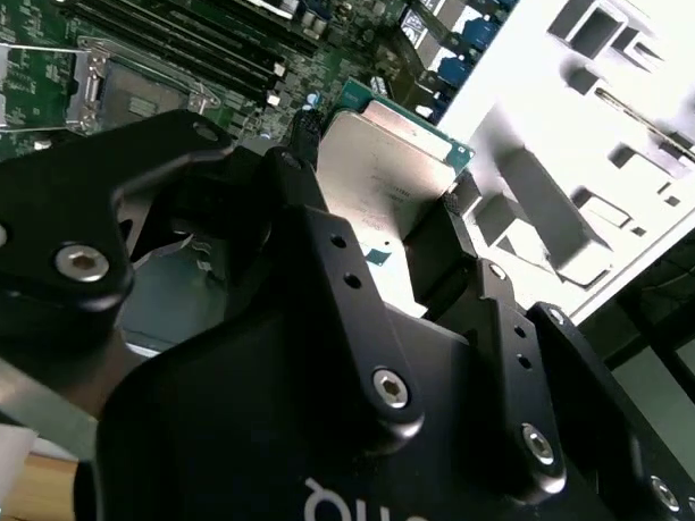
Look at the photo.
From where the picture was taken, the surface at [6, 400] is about 2.4 inches away.
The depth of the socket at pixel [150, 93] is 12.9 inches.
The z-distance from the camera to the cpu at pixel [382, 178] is 5.7 inches.
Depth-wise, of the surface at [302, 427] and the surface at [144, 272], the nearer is the surface at [302, 427].
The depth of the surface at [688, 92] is 14.2 inches.
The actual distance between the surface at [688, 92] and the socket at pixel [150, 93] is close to 16.6 inches.
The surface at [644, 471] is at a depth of 3.5 inches.
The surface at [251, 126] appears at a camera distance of 13.7 inches.
